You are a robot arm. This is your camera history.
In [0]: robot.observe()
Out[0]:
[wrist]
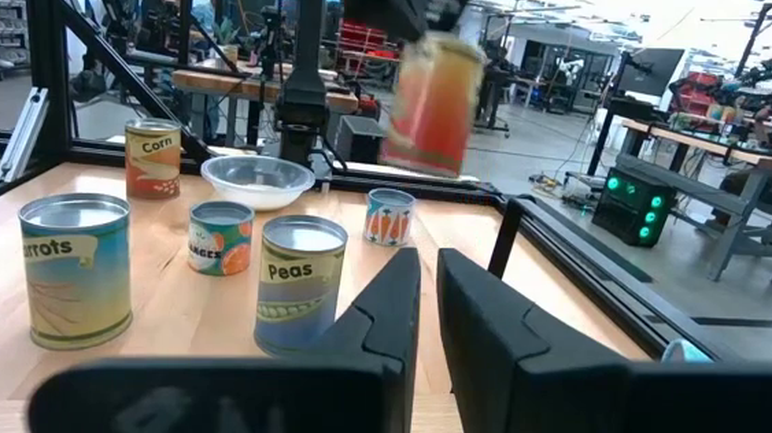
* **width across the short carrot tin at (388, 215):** 57 mm
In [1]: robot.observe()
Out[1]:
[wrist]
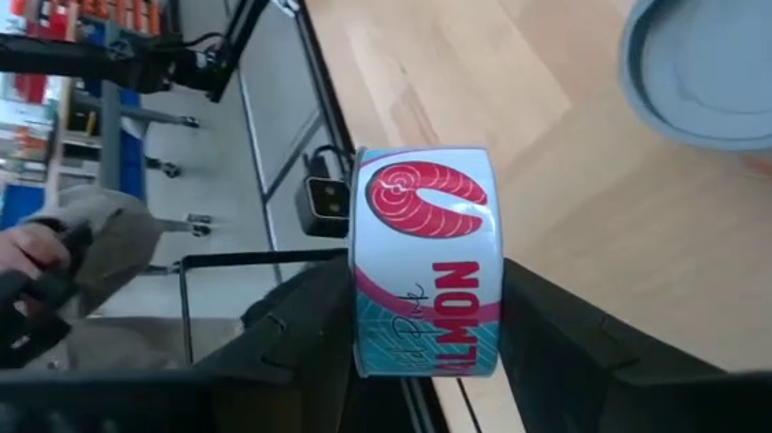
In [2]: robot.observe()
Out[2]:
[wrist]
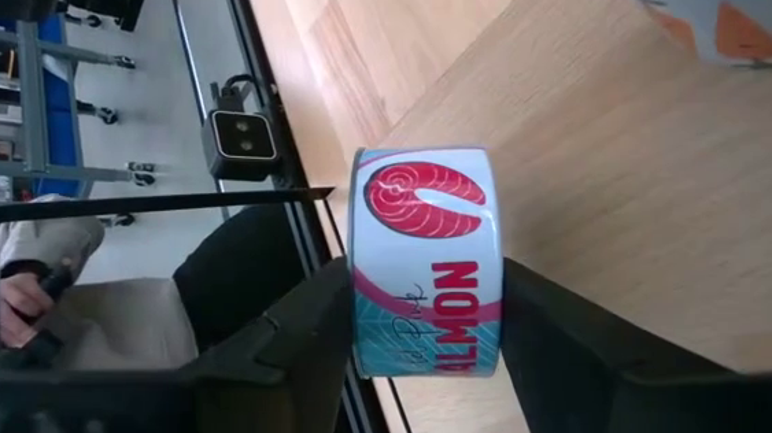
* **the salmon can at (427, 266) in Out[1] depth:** 92 mm
